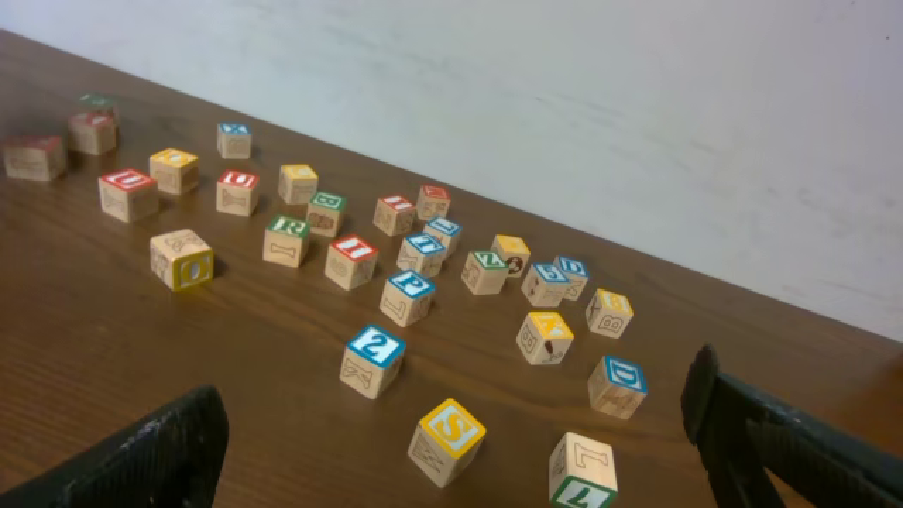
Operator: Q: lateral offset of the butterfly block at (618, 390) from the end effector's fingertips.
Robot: Right by 0.124 m.
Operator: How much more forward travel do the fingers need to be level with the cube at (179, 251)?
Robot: Approx. 0.215 m.
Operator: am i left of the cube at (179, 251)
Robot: Nope.
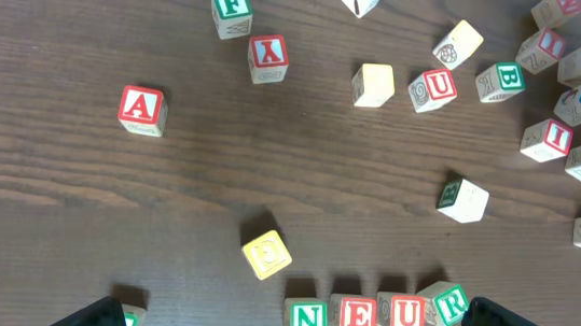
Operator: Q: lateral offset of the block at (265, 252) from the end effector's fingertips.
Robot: Left by 0.020 m.
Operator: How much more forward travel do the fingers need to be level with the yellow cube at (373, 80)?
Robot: Approx. 0.264 m.
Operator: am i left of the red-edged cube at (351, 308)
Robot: Yep.
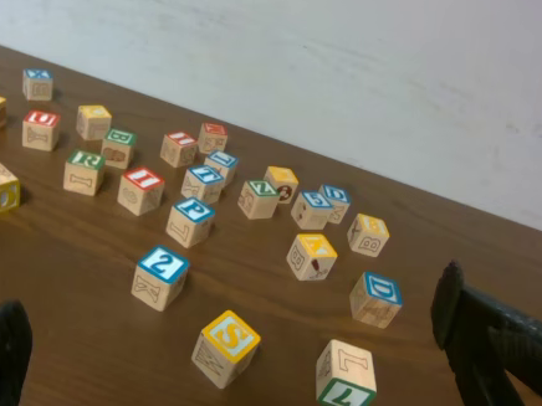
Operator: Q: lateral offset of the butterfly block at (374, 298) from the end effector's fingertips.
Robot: Right by 0.123 m.
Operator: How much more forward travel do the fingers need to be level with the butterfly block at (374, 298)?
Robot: Approx. 0.190 m.
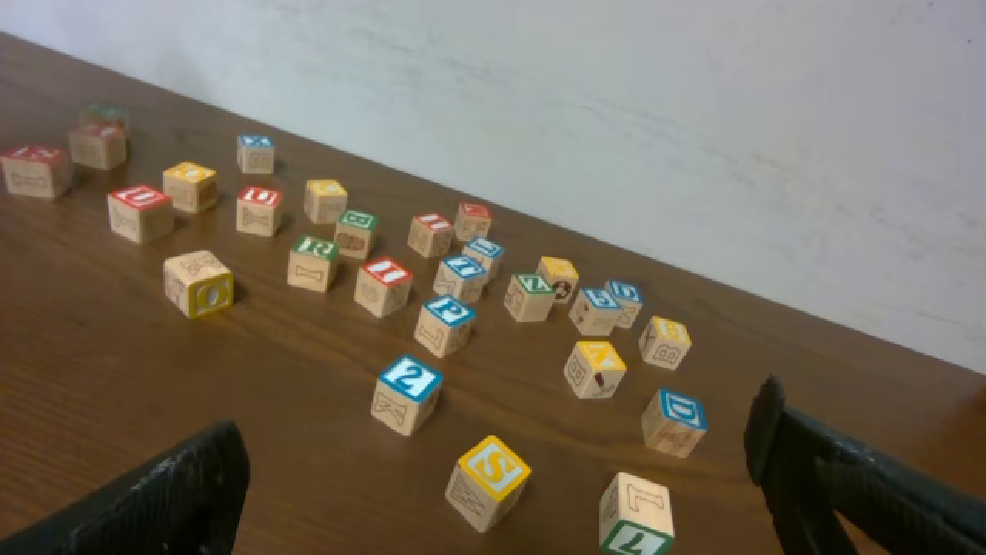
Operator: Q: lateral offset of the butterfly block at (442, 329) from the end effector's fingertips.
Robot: Left by 0.033 m.
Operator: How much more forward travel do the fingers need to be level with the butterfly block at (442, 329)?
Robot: Approx. 0.230 m.
